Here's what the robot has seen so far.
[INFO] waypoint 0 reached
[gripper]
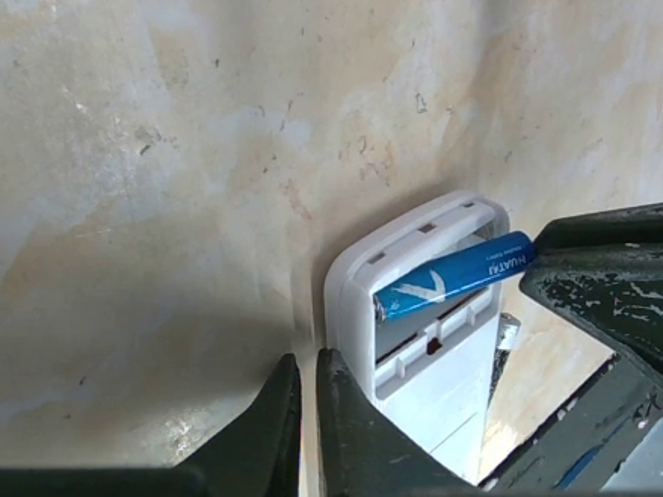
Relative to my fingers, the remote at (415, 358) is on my right.
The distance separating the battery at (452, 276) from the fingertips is 38 mm.
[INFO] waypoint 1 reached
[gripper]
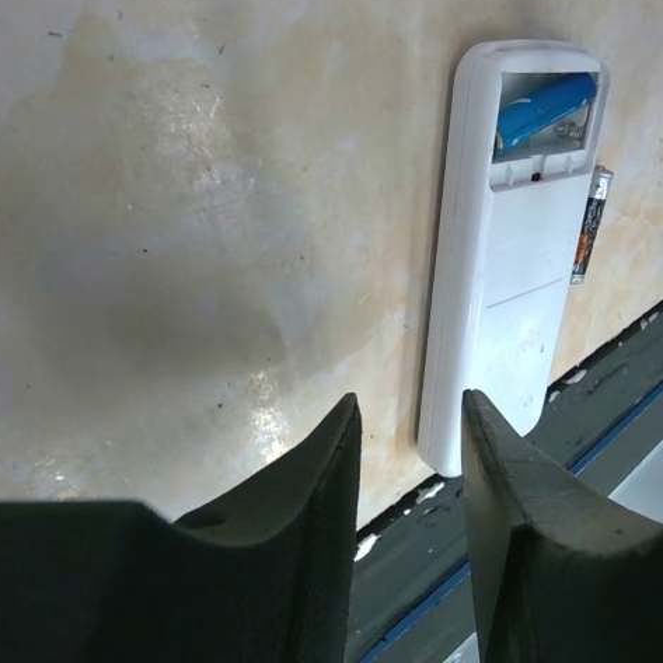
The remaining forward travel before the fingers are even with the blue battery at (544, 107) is 66 mm.
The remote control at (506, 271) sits 50 mm from the gripper's fingertips.
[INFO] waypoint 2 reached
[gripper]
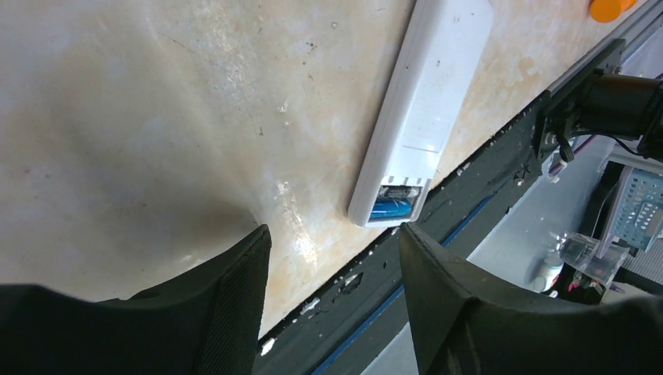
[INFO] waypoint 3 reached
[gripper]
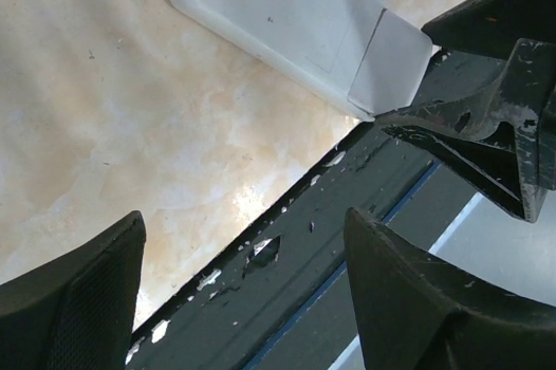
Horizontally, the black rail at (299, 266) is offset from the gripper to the right.
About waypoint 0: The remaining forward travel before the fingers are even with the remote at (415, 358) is 9 mm.
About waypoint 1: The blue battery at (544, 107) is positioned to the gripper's right.
